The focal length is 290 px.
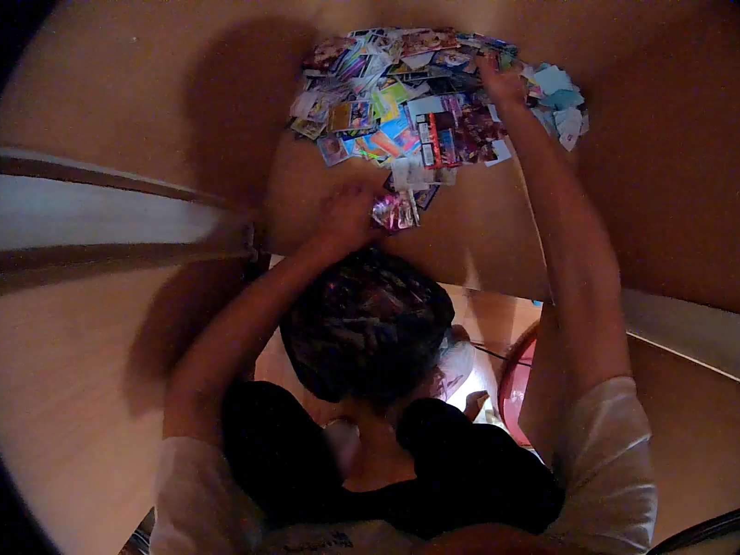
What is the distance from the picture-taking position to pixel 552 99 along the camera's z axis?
1.321 ft

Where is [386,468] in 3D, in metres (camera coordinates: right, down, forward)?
(0.024, 0.384, 0.482)

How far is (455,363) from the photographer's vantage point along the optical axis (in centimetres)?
56.6

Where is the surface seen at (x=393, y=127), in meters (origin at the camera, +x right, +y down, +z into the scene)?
(0.036, -0.262, 0.448)

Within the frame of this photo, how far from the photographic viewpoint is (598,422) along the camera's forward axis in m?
0.148

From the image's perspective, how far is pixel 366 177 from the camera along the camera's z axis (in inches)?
18.08

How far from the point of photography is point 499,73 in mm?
336

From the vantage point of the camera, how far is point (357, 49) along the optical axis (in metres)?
0.415

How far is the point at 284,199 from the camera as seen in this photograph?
447mm

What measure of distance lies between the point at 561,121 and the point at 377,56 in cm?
38.3

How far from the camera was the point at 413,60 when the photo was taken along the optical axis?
39.6cm

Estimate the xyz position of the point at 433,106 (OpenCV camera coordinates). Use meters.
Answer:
(0.105, -0.303, 0.430)

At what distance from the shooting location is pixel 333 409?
0.649 meters

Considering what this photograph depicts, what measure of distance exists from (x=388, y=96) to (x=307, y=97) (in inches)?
6.00
